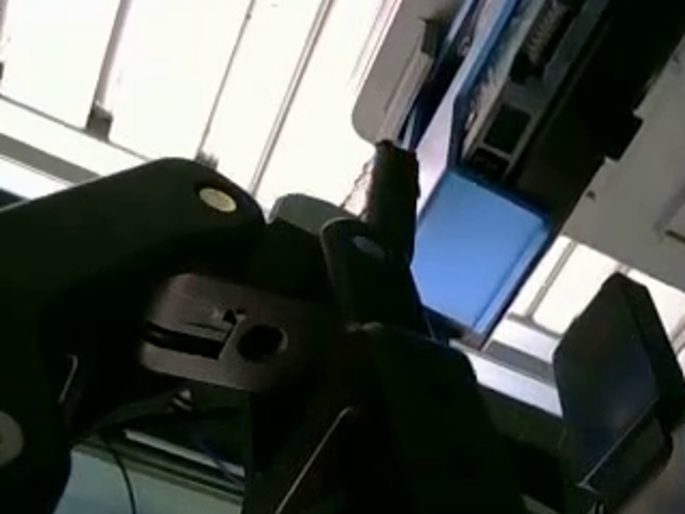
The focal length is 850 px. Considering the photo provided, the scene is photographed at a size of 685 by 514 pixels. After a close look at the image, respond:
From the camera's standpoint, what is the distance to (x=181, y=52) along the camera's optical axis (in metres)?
0.305

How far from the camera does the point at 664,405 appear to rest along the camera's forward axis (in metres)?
0.115

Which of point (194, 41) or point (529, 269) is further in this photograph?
point (194, 41)

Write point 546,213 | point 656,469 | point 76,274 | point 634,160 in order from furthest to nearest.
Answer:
point 634,160
point 546,213
point 656,469
point 76,274

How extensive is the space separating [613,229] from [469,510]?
0.825 feet

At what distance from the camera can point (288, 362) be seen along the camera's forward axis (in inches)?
4.11

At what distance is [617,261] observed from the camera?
0.313m

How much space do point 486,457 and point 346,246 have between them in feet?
0.135

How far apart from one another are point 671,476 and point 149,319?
6.8cm

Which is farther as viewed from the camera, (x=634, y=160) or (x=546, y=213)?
(x=634, y=160)

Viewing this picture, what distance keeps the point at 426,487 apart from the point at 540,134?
8.5 centimetres

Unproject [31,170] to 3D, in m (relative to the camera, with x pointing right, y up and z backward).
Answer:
(-0.115, 0.031, -0.333)

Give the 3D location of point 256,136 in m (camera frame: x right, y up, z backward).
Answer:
(-0.030, 0.043, -0.316)

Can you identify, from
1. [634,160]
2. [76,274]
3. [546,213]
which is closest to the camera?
[76,274]

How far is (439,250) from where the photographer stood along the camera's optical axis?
0.501ft

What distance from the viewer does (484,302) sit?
15.6cm

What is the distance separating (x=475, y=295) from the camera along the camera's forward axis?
0.510ft

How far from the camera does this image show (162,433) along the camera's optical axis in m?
1.193

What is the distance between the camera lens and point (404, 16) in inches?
11.04

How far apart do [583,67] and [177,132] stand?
0.681 feet

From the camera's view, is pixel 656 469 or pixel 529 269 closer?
pixel 656 469

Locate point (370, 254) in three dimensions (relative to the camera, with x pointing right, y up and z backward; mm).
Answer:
(4, 0, -114)
